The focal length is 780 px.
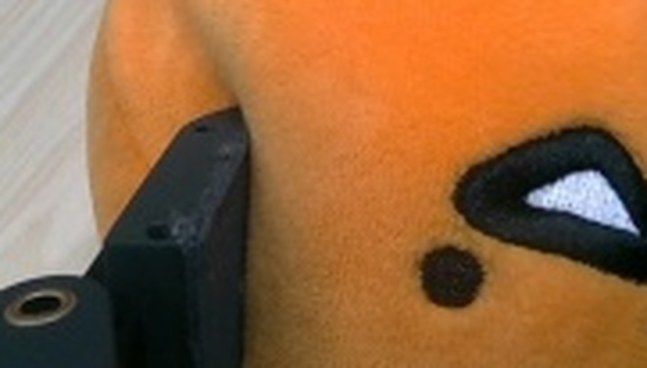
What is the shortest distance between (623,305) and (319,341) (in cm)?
3.0

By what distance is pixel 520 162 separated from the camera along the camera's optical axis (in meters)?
0.08

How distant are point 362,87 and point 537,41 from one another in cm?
1.9

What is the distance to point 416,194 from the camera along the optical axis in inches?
3.07

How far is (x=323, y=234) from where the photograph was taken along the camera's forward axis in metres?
0.08

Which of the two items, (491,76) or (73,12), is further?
(73,12)

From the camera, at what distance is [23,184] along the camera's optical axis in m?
0.21

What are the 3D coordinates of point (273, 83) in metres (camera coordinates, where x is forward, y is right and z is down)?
(0.084, -0.005, -0.011)

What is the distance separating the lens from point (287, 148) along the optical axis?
0.270 ft

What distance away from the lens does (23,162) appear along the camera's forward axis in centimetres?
21.5

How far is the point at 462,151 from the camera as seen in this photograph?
77 mm

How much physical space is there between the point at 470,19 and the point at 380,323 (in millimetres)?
32

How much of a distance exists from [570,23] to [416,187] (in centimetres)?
2.4

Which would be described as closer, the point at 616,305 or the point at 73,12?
the point at 616,305

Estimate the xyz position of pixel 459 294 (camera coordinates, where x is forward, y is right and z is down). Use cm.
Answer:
(7.6, 1.3, 1.1)

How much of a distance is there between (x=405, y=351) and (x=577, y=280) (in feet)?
0.06

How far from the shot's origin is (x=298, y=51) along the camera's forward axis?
0.08m

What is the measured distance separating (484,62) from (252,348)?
38 mm

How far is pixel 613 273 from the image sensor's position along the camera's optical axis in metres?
0.07

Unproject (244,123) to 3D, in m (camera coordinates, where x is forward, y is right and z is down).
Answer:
(0.088, -0.009, -0.007)

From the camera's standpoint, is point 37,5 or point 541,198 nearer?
point 541,198
